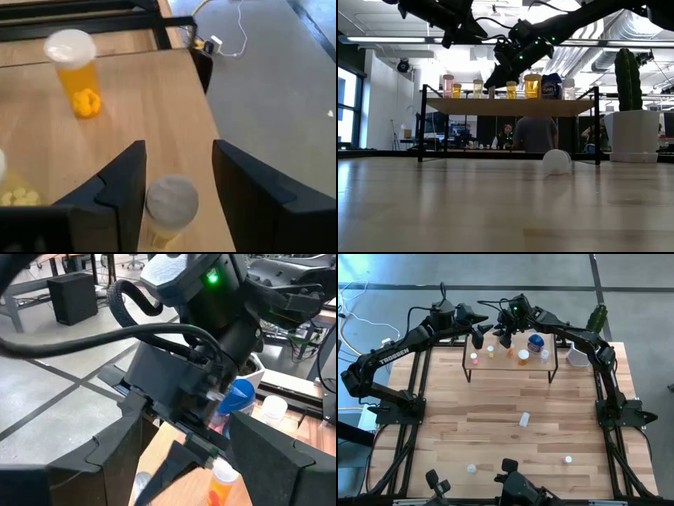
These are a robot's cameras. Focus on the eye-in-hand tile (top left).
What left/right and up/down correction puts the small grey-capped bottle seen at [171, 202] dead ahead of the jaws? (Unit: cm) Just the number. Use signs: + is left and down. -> [0.6, 1.0]
